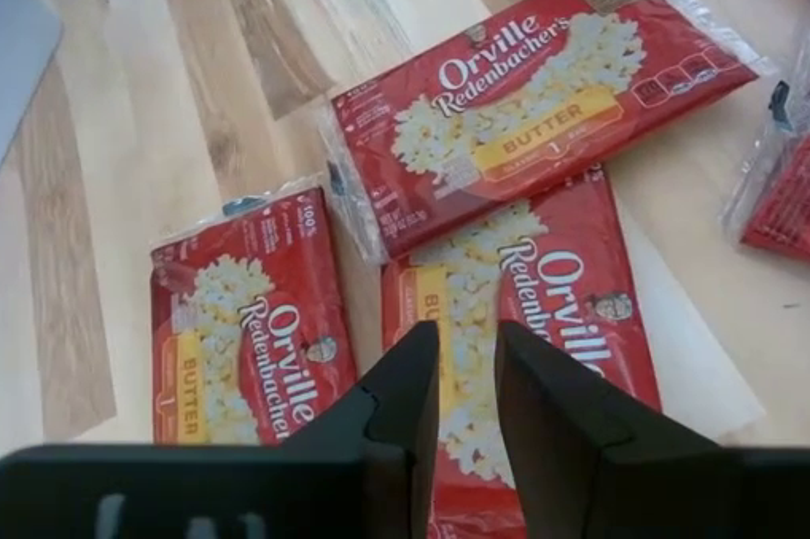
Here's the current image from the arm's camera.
- Which way and how far, horizontally and vertically, to line the fingers up with the red popcorn bag @ x=524, y=100? [millimetres] Just the number. Count right and down as positive.
= [+36, -39]
- What's the depth to the red popcorn bag @ x=524, y=100? [millimetres] Just the number.
= 225
